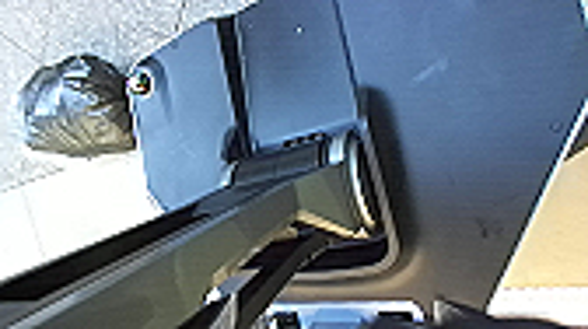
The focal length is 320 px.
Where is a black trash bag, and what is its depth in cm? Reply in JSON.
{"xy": [75, 99], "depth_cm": 70.2}
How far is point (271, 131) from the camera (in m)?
0.497
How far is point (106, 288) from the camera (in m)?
0.118
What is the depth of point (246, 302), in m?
0.210
